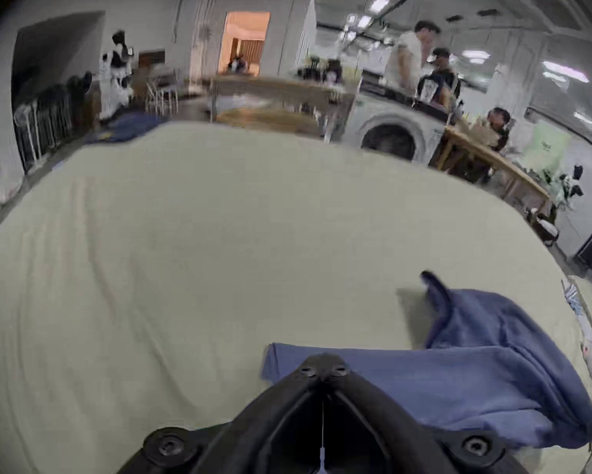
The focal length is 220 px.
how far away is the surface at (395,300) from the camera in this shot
The surface at (395,300) sits about 25.8 cm away.

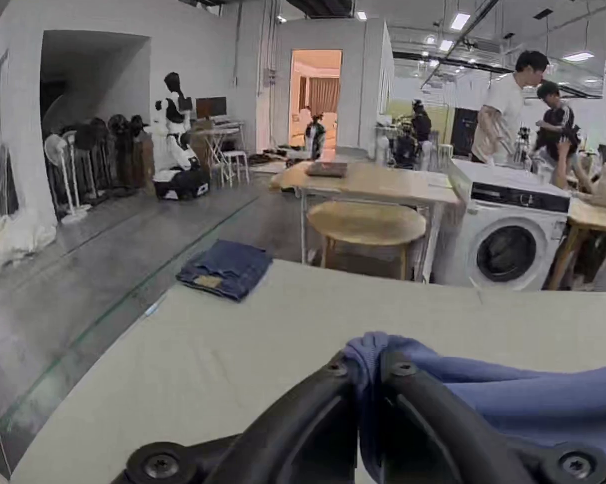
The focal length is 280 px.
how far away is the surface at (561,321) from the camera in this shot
The surface at (561,321) sits about 62.7 cm away.

